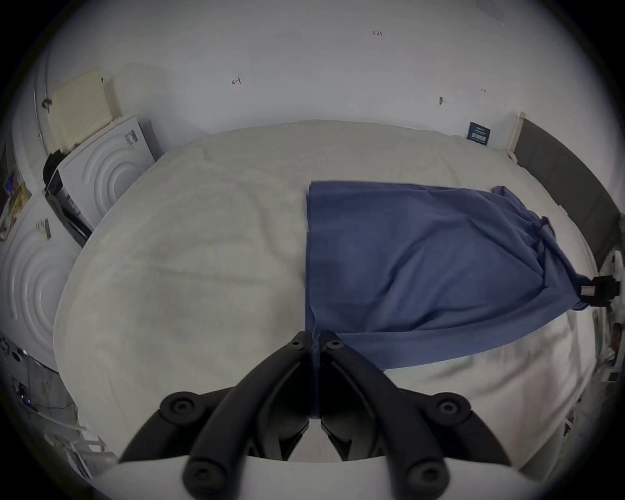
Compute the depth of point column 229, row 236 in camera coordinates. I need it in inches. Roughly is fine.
10 in.

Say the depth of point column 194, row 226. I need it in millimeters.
278 mm.

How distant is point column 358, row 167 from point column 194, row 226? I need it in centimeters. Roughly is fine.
34 cm.

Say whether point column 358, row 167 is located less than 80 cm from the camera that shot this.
Yep.

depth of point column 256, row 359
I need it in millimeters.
158 mm.

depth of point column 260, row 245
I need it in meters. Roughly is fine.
0.24 m.

